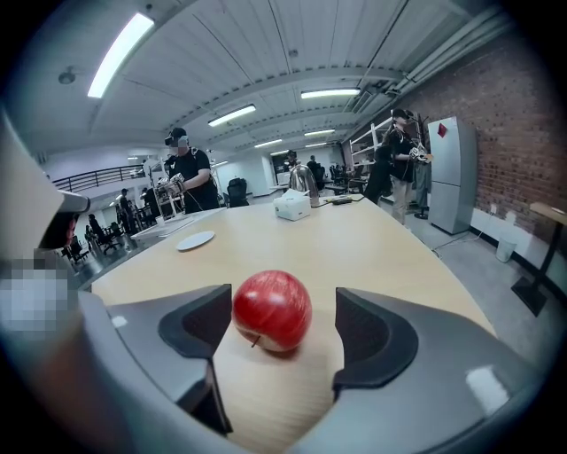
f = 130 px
> Camera-to-point (377,261) range? Use a full sentence.
The estimated depth of point (377,261) from the camera is 21.3 cm.
> How far away from the viewer does point (378,234) sit? Use a full sentence.
From the viewpoint of this photo, point (378,234) is 29.5 cm away.
> More than 290 cm between the camera and point (247,142)?
Yes
> Point (264,171) is how far from the camera? Use a full sentence.
The estimated depth of point (264,171) from the camera is 494.5 cm.
> Which one is closer to the lens, point (256,231) or point (334,232), in this image? Use a full sentence.
Of point (256,231) and point (334,232), the lower depth value goes to point (334,232).
> the depth at point (234,191)? Use a full sentence.
The distance from the camera to point (234,191) is 291.5 cm.
> How far apart are point (334,232) and point (256,231) in real space, point to point? Use a full sentence.
Point (334,232) and point (256,231) sit about 25.8 cm from each other.
